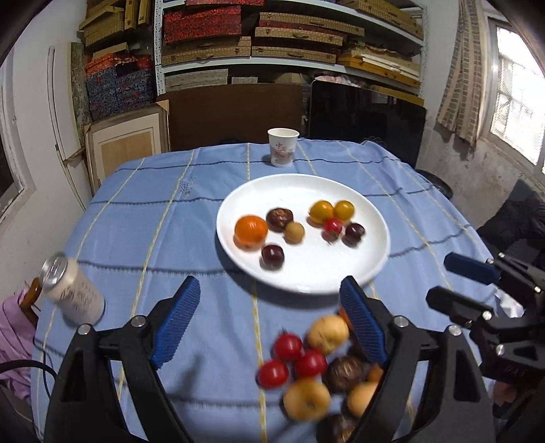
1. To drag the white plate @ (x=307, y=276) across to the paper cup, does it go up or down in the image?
up
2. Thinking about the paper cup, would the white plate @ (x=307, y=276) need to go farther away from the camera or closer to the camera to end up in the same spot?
farther
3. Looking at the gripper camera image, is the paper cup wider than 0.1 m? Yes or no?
no
